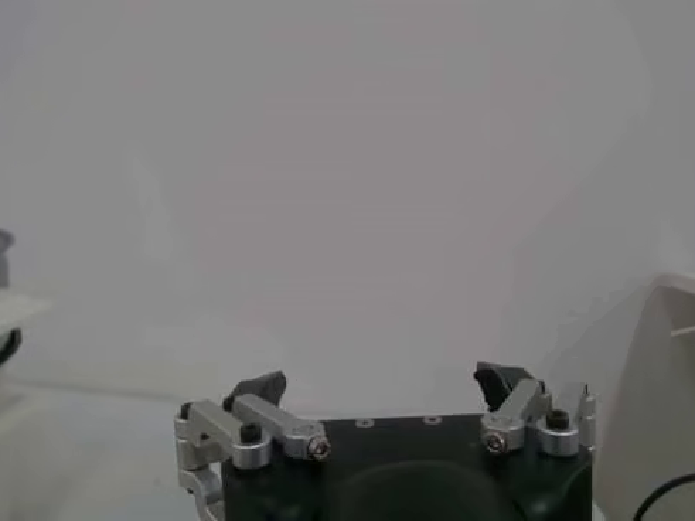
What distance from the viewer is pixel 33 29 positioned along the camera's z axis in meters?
0.530

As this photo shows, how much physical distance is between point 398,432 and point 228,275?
44.1 cm

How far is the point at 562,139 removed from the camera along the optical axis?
51.1 centimetres

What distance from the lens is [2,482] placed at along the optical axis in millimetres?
339

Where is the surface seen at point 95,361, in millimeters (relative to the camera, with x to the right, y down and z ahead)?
(-322, 129, 597)

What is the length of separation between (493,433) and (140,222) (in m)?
0.518

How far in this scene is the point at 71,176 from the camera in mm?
556

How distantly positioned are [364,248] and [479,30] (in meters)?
0.266

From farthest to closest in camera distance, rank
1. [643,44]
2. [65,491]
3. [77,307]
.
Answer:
1. [77,307]
2. [643,44]
3. [65,491]

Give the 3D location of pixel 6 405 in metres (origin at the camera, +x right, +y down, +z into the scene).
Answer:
(-0.215, 0.091, 0.294)

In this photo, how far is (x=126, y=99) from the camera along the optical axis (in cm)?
53.7

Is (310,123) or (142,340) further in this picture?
(142,340)

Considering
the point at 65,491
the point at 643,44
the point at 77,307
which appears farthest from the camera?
the point at 77,307

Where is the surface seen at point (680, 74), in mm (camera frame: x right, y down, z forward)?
(358, -200, 492)

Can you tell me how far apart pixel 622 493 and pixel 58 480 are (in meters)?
0.620

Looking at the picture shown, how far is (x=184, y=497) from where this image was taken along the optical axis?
0.413 m

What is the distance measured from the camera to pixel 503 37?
0.496 meters

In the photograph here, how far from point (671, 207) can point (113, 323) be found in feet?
2.224

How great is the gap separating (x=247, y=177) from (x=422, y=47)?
242 mm

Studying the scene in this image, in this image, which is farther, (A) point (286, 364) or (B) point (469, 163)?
(A) point (286, 364)

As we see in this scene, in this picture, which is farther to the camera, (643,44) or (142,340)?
(142,340)

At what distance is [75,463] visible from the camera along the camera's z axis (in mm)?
450

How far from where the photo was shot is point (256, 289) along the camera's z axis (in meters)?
0.568
